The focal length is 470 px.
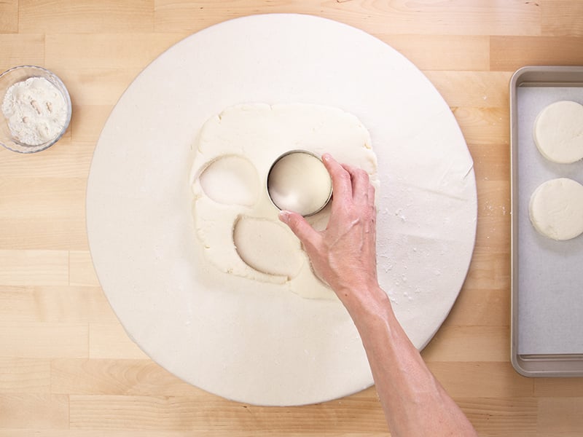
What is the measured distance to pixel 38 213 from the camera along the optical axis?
39.5 inches

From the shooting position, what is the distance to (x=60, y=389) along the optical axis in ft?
3.30

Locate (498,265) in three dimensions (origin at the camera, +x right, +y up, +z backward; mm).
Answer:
(434, -99, -997)

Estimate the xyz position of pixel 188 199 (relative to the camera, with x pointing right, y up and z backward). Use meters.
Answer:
(-0.21, 0.04, -0.95)

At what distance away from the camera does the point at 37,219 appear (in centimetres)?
100

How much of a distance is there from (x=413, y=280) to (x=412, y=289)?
18 millimetres

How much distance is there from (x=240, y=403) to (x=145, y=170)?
51 centimetres

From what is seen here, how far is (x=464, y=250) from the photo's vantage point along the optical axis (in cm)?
96

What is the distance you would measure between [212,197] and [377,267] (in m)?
0.36

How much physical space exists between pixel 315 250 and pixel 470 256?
13.7 inches

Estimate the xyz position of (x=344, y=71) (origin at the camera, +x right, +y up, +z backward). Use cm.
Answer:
(11, 29, -95)

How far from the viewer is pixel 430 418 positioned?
2.35 feet

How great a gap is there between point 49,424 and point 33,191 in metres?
0.49

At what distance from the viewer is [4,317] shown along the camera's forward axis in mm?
1002

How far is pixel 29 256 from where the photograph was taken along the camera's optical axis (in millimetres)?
1003

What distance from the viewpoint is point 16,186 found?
39.5 inches

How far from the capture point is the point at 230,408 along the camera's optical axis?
1.00 metres

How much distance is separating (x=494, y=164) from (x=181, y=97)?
0.66m
